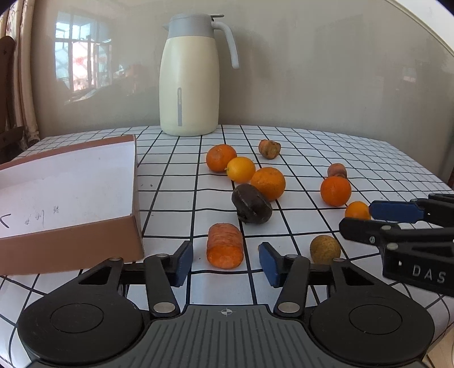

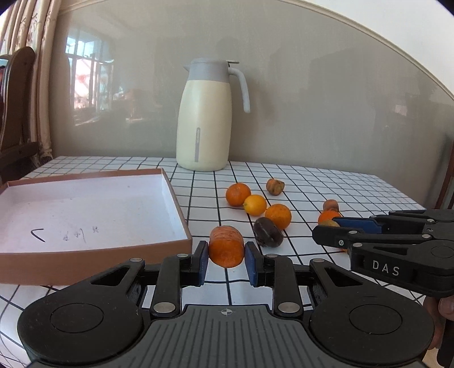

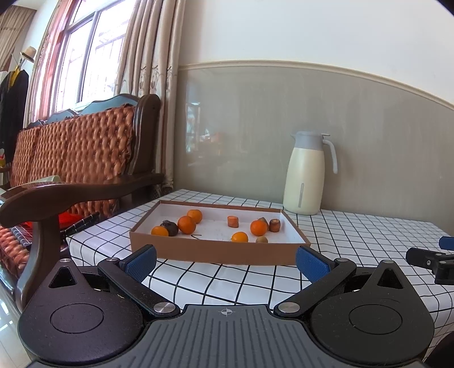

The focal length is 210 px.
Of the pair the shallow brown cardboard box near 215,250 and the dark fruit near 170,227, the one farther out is the dark fruit.
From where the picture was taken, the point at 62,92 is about 1366 mm away.
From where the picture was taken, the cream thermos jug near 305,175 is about 640 mm away.
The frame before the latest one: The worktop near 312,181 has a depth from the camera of 518 mm.
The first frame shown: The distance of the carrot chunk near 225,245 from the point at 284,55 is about 533 mm.
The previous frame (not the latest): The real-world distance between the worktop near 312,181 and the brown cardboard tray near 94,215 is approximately 491 mm.
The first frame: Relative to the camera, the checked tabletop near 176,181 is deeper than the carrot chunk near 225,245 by 120 mm.
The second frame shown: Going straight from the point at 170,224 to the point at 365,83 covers 764 mm.
